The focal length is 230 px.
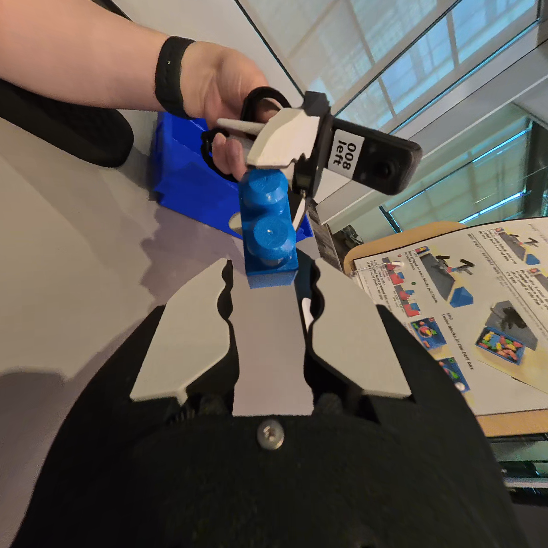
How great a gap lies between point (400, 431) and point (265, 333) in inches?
13.83

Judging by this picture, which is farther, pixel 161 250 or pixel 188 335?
pixel 161 250

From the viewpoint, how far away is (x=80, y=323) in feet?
0.703

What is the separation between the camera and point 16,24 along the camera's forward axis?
20.4 centimetres

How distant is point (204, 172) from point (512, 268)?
49.9 cm

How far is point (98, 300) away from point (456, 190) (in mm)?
5248

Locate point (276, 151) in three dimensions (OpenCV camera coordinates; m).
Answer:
(0.002, -0.065, 0.122)

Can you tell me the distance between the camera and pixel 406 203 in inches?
161.76

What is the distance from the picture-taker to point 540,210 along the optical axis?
14.116 feet

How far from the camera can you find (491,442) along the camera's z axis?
4471 mm

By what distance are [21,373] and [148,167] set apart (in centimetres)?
31.1

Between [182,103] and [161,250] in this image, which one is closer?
[182,103]

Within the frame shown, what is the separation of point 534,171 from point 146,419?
5.775 meters

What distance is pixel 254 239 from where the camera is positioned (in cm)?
12.0

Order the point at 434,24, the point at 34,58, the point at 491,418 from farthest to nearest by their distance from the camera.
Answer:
1. the point at 434,24
2. the point at 491,418
3. the point at 34,58

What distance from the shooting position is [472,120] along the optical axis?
8.344 feet

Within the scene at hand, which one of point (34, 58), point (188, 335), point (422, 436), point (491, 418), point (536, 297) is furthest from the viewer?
point (536, 297)

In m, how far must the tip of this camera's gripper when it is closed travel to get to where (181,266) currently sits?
0.224

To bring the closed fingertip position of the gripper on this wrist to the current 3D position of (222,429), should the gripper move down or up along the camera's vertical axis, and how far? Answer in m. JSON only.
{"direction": "down", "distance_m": 0.041}

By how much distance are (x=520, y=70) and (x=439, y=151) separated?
89.6cm

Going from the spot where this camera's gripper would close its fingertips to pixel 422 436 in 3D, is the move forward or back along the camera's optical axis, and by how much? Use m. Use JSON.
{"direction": "back", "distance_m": 0.092}

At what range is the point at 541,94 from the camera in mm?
2309

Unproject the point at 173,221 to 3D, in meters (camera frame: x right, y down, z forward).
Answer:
(-0.155, -0.080, 0.355)

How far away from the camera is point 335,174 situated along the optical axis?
10.957 ft

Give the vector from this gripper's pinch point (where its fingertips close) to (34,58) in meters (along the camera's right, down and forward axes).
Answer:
(-0.225, -0.197, 0.072)

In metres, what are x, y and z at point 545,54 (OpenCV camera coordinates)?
(2.683, -2.164, 2.271)
